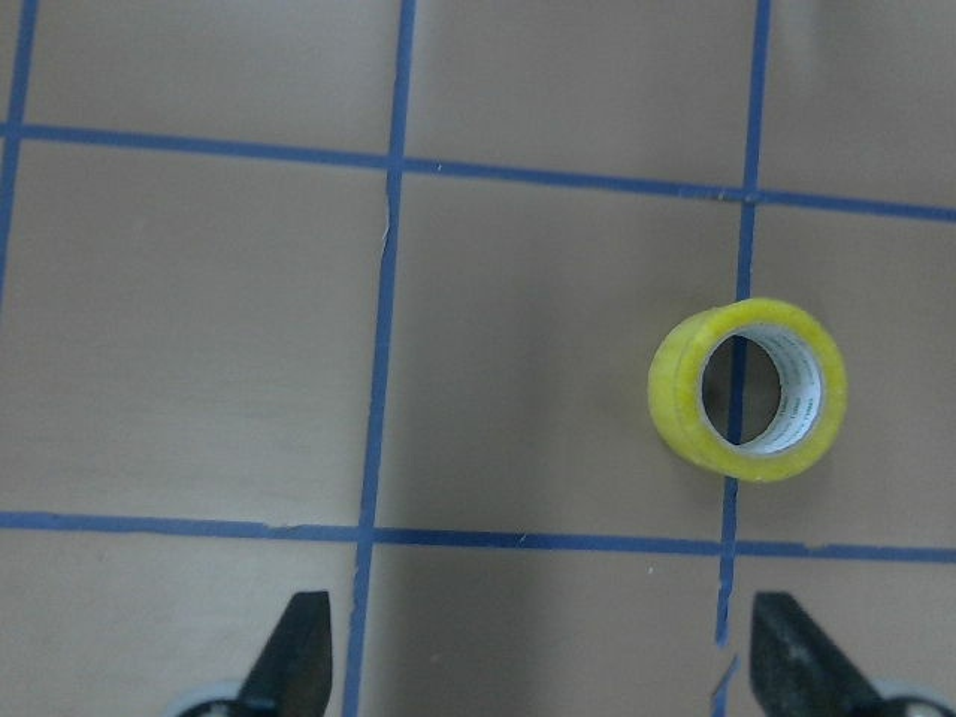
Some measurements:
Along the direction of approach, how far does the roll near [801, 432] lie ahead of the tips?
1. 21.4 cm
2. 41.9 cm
1.
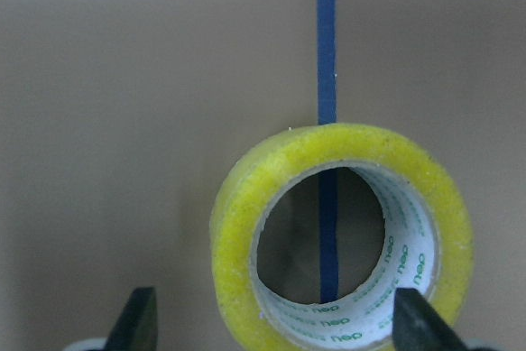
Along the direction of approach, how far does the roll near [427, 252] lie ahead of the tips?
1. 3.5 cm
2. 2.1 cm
2.
